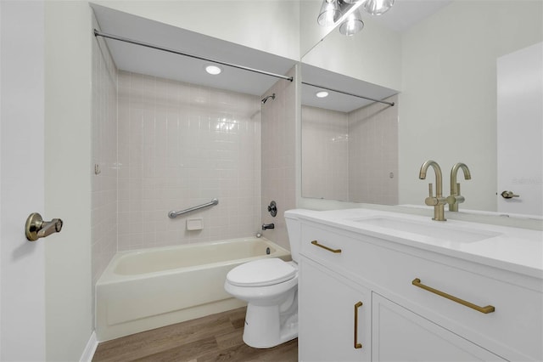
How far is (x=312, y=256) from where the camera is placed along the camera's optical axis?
107 cm

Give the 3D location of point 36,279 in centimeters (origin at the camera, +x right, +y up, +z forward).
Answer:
(-50, -21, 47)

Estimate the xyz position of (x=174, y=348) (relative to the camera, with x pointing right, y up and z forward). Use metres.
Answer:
(-0.60, -1.04, 1.37)

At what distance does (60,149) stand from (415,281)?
1.45 m

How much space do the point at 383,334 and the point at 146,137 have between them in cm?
231

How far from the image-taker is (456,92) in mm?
964

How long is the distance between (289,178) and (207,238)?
1120 mm

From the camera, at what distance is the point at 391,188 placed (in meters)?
1.25

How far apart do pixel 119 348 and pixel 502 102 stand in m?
2.33

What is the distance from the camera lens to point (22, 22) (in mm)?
427

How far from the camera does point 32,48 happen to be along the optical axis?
0.46m

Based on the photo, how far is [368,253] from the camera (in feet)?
2.53

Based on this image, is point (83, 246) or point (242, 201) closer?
point (83, 246)

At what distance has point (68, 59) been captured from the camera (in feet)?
3.48

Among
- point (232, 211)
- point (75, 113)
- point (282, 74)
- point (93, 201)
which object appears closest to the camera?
point (75, 113)

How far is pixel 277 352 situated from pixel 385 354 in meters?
0.87

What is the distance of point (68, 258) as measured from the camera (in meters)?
1.04

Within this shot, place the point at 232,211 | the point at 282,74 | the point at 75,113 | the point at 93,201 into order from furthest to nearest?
1. the point at 232,211
2. the point at 282,74
3. the point at 93,201
4. the point at 75,113

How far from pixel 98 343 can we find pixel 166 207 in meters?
1.12

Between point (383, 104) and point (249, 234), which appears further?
point (249, 234)

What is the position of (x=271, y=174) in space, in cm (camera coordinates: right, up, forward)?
(0, 7, 236)

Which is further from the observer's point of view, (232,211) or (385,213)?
(232,211)

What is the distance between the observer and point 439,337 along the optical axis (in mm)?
577
